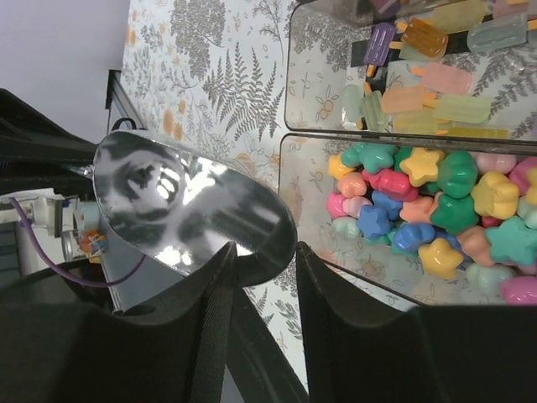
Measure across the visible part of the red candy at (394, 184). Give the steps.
Physical size ≈ 3.2 cm
Endpoints: (374, 174), (417, 196)
Size in the image = √((417 - 374)² + (196 - 174)²) = 48 px
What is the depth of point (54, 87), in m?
0.679
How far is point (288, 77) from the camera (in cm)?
30.2
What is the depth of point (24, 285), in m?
1.300
